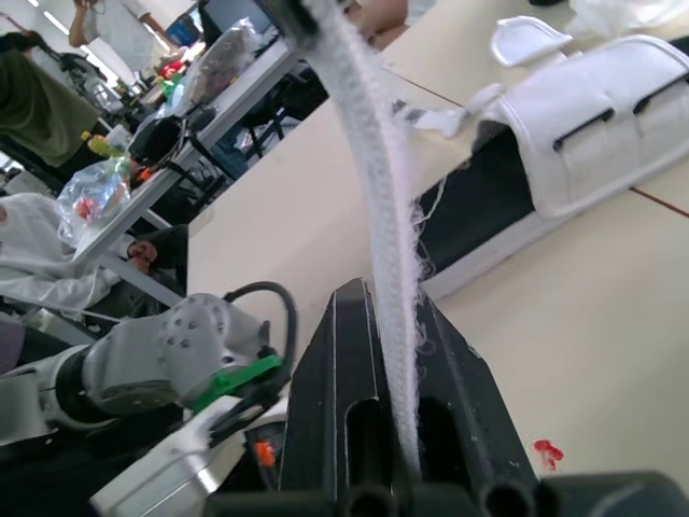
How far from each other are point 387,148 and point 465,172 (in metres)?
0.244

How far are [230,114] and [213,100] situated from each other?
0.519 ft

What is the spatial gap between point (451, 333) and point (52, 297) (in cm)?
146.4

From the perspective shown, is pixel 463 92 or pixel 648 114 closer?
pixel 648 114

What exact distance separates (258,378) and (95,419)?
5.98 inches

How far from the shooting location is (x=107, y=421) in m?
0.300

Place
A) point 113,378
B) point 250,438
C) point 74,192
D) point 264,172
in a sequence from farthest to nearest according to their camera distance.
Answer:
1. point 74,192
2. point 264,172
3. point 113,378
4. point 250,438

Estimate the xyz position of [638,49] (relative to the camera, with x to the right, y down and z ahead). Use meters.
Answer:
(0.164, -0.119, 0.231)

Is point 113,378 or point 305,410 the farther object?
point 113,378

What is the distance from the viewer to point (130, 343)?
0.261 m

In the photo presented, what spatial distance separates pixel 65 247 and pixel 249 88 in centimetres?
71.0

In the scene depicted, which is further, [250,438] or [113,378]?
[113,378]

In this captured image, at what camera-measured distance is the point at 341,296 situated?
0.087 meters

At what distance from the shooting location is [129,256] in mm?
1408

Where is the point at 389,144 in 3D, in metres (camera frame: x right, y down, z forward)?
(0.007, -0.020, 0.070)

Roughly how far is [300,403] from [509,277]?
0.217m

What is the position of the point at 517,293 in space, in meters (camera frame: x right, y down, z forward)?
(0.100, 0.019, 0.244)

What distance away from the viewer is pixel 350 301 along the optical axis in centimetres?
8.5

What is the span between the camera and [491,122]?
273 mm

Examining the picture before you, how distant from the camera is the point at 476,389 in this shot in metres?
0.065

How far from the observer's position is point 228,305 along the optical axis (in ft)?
0.817

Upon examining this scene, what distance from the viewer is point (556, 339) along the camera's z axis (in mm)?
215

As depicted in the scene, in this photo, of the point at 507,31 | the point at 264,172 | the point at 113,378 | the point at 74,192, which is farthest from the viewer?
the point at 74,192
